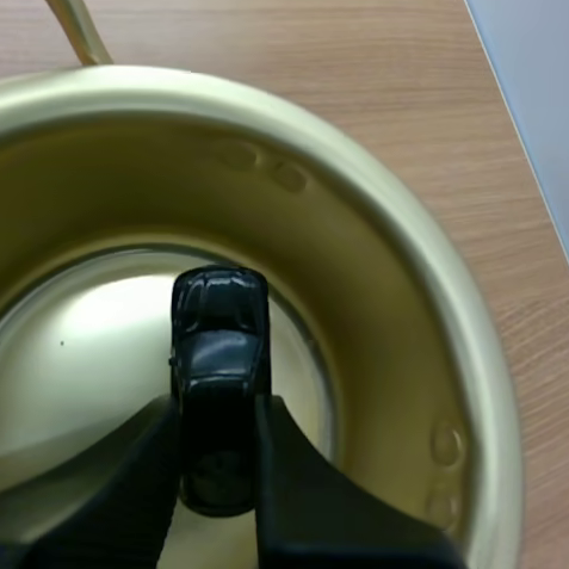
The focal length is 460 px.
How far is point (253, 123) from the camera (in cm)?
11.7
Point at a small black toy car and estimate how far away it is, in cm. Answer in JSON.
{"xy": [221, 356], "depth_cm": 11.3}
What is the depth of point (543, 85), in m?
0.21
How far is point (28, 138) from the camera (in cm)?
10.4
